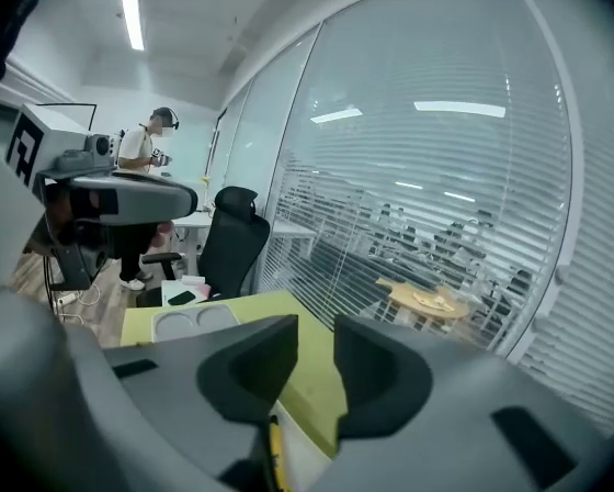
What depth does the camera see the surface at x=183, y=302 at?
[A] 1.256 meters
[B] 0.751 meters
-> B
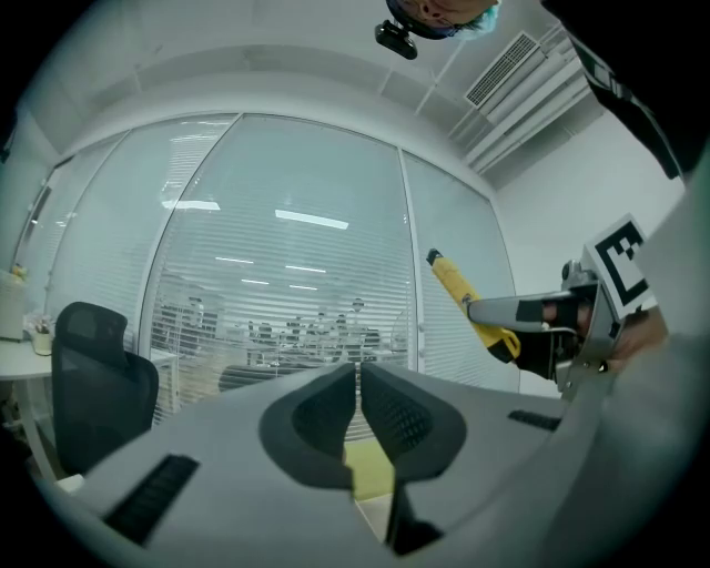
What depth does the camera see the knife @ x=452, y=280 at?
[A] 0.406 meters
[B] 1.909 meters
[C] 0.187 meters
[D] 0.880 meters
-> C
